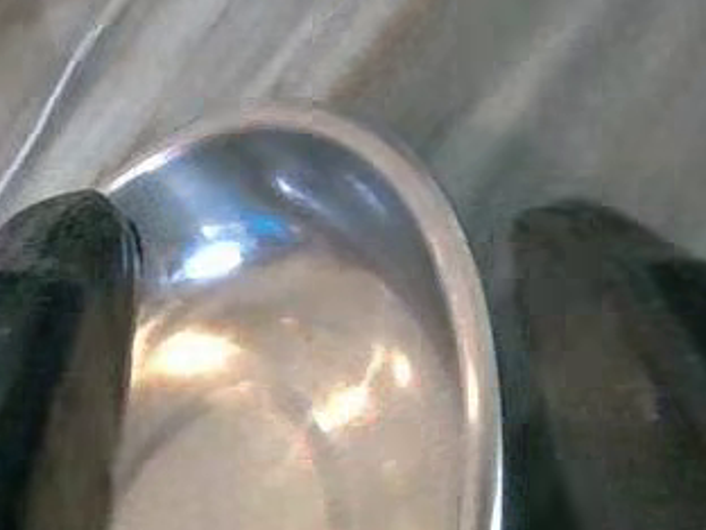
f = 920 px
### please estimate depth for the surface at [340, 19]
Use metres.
about 0.214 metres

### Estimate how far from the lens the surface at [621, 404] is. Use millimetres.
about 76 millimetres

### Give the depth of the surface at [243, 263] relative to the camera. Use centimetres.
about 18.5 centimetres

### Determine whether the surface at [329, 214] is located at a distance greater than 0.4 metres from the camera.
nope

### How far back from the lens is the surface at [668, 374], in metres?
about 0.072 metres

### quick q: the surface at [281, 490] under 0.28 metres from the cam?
yep

